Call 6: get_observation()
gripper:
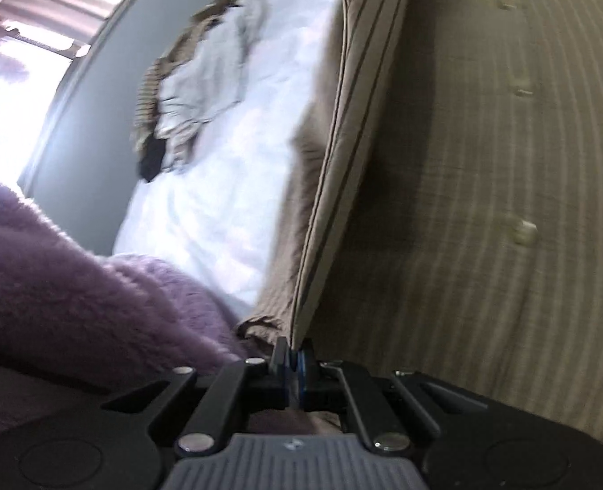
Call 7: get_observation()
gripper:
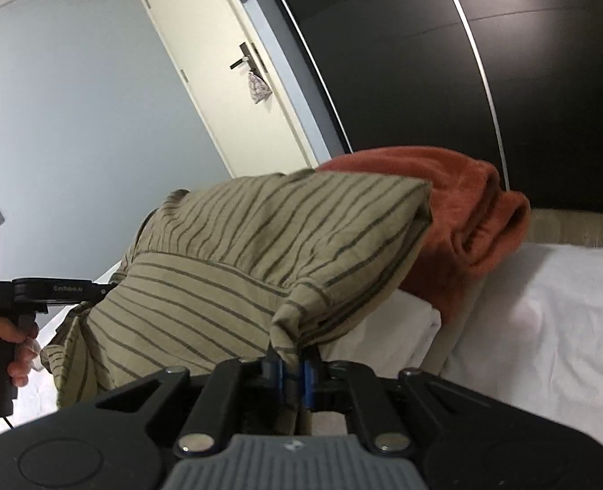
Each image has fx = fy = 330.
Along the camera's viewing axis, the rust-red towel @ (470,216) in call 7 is twenty-six centimetres out.
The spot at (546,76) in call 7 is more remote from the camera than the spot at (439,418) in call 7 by sixty-five centimetres.
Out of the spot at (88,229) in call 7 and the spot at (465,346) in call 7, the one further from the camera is the spot at (88,229) in call 7.
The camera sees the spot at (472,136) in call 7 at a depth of one hundred three centimetres.
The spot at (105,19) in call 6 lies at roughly one hundred thirteen centimetres from the camera.
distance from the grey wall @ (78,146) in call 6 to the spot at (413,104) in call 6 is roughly one hundred fifty centimetres
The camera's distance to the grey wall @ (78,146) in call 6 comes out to one hundred twenty-one centimetres.
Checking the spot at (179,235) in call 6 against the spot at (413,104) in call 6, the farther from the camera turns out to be the spot at (179,235) in call 6.
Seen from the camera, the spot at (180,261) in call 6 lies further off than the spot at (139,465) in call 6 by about thirty-seven centimetres.
